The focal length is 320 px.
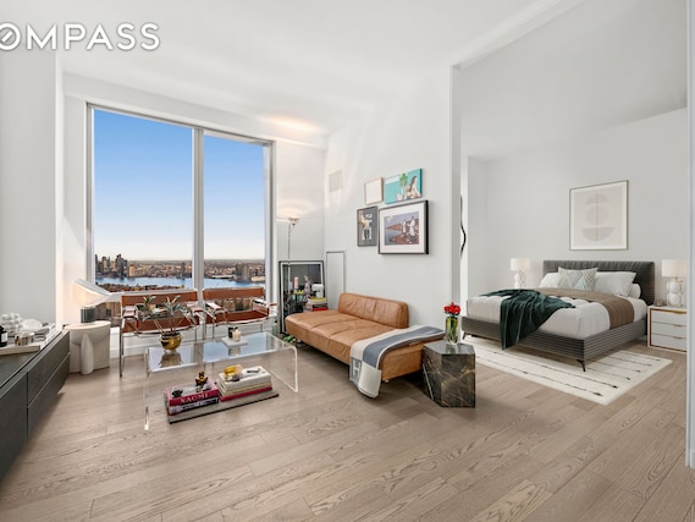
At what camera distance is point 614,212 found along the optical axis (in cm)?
528

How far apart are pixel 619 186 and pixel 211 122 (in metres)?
6.12

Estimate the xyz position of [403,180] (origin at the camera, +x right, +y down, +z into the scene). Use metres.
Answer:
(0.66, -0.97, 3.93)

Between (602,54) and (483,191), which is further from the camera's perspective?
(483,191)

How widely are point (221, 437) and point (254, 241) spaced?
3.16 metres

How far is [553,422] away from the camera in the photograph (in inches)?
95.4

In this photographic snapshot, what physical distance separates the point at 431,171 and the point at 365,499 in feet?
10.0

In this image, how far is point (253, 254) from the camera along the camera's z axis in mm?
4844

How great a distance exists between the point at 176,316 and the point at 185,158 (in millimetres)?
2183

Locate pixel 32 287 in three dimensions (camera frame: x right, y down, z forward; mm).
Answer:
(-3020, 256, 2952)

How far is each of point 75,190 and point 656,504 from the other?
5352 millimetres

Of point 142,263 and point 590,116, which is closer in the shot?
point 142,263

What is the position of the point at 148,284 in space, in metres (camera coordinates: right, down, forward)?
(-2.55, 0.29, 4.02)

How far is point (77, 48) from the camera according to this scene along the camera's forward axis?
9.79 ft

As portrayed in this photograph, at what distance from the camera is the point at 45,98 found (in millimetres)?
2999

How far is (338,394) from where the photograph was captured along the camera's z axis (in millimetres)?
2826

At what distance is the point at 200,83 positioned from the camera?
145 inches

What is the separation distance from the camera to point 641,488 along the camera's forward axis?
69.6 inches

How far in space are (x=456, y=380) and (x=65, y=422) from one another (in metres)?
2.91

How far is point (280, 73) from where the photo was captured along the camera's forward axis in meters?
3.54

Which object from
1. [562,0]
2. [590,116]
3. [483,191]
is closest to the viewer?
[562,0]

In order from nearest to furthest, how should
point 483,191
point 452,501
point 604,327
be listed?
point 452,501 → point 604,327 → point 483,191

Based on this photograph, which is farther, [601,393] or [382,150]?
[382,150]
